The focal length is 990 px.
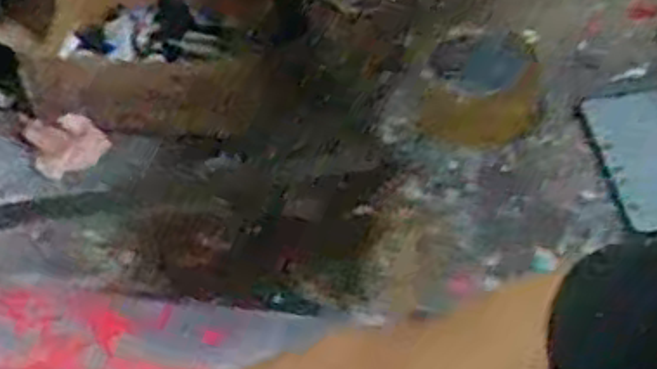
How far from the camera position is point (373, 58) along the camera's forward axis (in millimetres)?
919

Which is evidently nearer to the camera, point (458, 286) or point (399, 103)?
point (458, 286)

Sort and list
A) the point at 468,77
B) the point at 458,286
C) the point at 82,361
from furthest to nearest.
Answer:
the point at 468,77 → the point at 458,286 → the point at 82,361

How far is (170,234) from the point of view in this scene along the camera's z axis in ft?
2.624

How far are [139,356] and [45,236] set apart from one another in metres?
0.239

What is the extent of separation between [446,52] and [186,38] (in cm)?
24.0

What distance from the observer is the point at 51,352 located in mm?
628

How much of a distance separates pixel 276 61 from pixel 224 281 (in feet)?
0.749

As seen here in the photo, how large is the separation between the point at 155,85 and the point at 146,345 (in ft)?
0.941

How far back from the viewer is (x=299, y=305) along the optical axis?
74.9 centimetres

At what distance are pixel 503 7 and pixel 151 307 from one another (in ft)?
1.444

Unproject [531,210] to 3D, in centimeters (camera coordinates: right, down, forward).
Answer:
(16.0, 2.1, 79.5)

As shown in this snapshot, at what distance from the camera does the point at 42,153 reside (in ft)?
2.768

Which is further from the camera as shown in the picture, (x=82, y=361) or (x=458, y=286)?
(x=458, y=286)

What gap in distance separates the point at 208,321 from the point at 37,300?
11.8 centimetres

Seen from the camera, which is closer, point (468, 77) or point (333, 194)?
point (333, 194)

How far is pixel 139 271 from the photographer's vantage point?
0.789 metres

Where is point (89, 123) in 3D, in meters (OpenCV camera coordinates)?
(-0.205, -0.052, 0.842)

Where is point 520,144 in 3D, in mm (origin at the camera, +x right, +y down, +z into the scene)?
(159, -33, 838)

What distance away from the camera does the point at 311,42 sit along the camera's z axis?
89.5cm

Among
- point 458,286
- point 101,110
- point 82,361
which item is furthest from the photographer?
point 101,110

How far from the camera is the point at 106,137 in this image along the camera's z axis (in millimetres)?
843

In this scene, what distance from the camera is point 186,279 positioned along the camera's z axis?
778 millimetres
